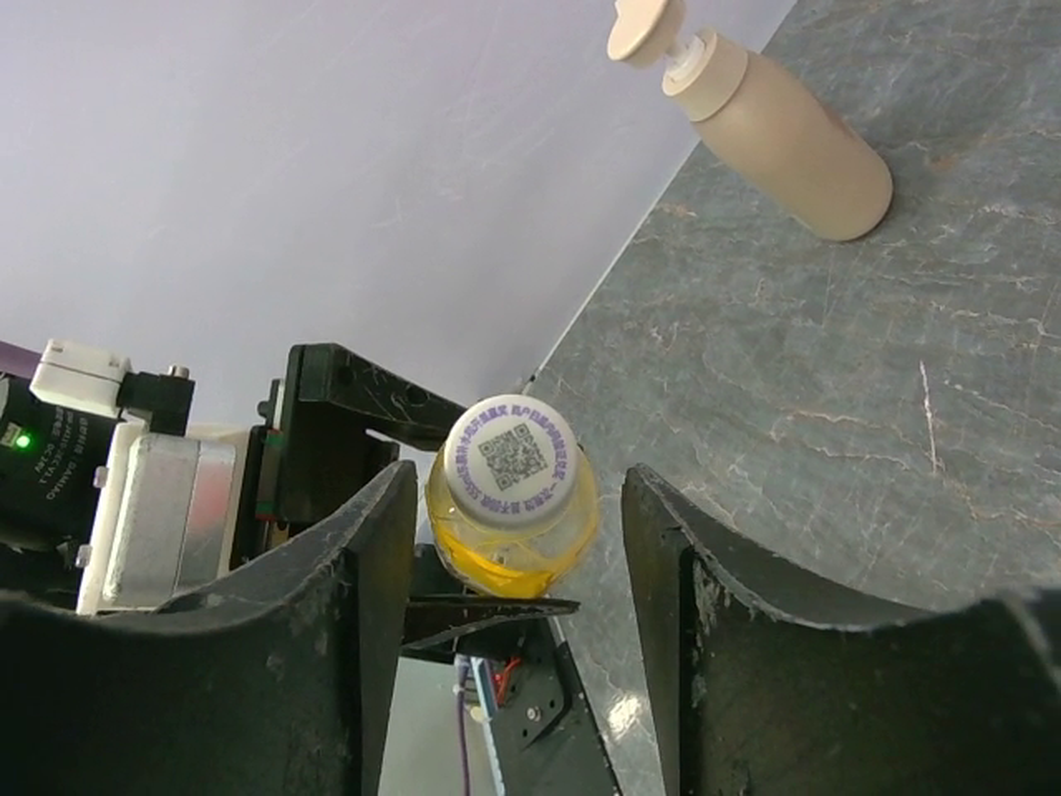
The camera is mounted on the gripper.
### Suppose a robot must pull the beige pump-top soap bottle near 756,116, not push it, so it ends up further off-centre in the image. Which side of the beige pump-top soap bottle near 756,116 should the gripper hold, right or left?
right

### Of the white cap near 509,455 and the beige pump-top soap bottle near 756,116, how many sit further right in the photo than the beige pump-top soap bottle near 756,116: one or none?
none

